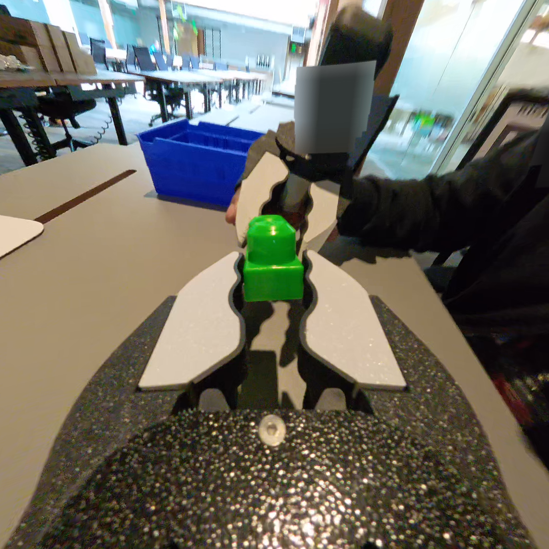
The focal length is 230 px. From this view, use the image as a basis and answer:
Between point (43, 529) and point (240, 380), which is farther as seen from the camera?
point (240, 380)

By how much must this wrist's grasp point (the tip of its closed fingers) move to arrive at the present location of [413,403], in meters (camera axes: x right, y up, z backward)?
(0.036, -0.043, 0.085)

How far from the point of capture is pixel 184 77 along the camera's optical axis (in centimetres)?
371.5

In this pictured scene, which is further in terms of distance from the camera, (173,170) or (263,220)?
(173,170)

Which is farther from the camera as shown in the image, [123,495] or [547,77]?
[547,77]

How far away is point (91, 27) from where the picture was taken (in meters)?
4.737

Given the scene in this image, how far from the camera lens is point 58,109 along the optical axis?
196.3cm

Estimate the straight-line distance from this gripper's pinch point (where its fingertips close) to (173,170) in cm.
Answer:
36.4

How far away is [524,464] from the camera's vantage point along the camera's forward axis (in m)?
0.188

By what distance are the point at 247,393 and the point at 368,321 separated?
0.155 metres

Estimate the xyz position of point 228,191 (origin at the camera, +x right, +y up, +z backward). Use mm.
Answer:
(-85, 154, -426)

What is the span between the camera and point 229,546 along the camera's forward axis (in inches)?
1.43

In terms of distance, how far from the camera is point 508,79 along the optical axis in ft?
8.305

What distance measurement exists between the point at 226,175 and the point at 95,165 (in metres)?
0.334

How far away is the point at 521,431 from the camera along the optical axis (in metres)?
0.209

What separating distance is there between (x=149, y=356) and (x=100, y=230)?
360 millimetres

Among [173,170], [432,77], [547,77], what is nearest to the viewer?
[173,170]

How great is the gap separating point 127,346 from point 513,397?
1.260 feet

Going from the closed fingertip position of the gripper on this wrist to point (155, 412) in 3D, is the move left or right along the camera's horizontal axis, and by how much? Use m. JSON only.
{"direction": "left", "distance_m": 0.029}

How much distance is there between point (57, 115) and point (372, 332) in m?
3.103

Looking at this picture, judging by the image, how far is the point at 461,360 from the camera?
0.847 feet

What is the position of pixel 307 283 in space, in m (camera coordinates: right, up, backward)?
(0.015, -0.004, -0.103)

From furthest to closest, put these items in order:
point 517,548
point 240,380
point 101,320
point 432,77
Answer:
point 432,77
point 101,320
point 240,380
point 517,548

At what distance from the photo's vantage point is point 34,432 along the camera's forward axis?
0.158 m

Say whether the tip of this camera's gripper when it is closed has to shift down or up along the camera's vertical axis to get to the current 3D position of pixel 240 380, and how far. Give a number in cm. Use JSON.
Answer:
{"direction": "down", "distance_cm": 4.5}

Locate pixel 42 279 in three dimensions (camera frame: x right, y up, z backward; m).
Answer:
(-0.259, -0.006, -0.256)
